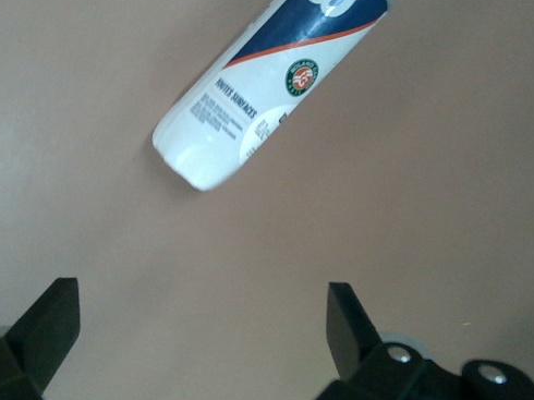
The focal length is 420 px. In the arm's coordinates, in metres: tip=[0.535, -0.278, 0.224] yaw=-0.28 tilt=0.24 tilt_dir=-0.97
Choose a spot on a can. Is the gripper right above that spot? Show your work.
Can: pixel (334, 1)
Spot straight below the gripper: (175, 176)
Gap right in the image ≈ 0.122 m
Gap up in the image ≈ 0.127 m
Image right, in the arm's axes = (cos(yaw), sin(yaw)) = (cos(-0.28), sin(-0.28)) = (0.961, -0.276)
Image up, in the arm's axes = (-sin(yaw), cos(yaw)) = (0.276, 0.961)
Move = gap right * image right + gap up * image up = 0.122 * (0.961, -0.276) + 0.127 * (0.276, 0.961) = (0.152, 0.088) m
New position = tip + move = (0.535, -0.278) + (0.152, 0.088) = (0.687, -0.190) m
Length of the move = sqrt(0.152^2 + 0.088^2) = 0.176 m
Lined up (within 0.02 m)? 0.176 >= 0.02, so no
